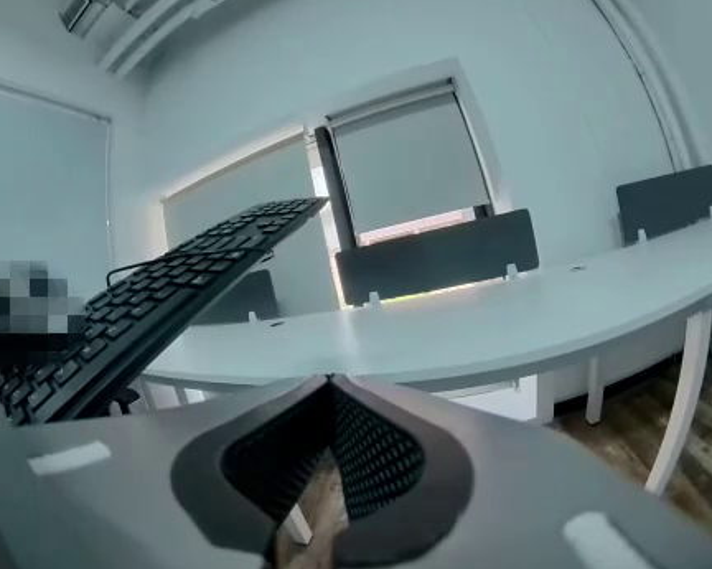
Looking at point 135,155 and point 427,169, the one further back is point 135,155.
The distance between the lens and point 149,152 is 38.2 in.
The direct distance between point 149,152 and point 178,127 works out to 10.1 in.
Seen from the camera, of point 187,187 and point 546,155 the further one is point 187,187.
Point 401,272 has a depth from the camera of 23.8 in.
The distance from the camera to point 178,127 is 35.8 in.
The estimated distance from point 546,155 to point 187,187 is 58.7 in.
